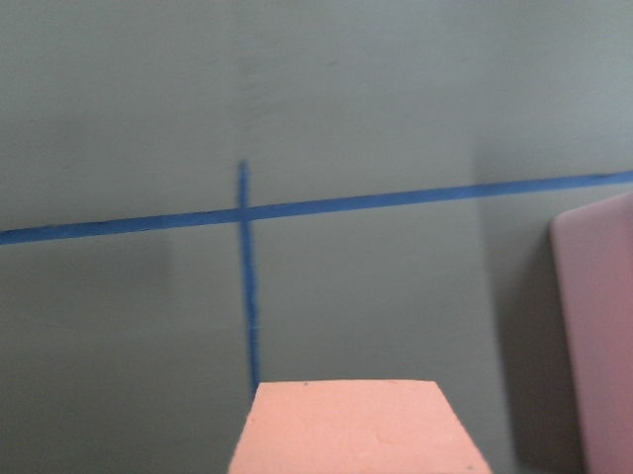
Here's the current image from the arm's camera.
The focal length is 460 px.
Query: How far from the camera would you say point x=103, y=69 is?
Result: I'd estimate 33.3cm.
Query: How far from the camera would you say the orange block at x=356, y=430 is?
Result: I'd estimate 11.8cm.
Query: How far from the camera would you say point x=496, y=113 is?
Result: I'd estimate 37.2cm.
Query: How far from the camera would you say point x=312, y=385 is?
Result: I'd estimate 14.2cm.
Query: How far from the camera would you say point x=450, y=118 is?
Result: I'd estimate 36.6cm.
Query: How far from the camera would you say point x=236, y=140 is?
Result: I'd estimate 34.2cm.
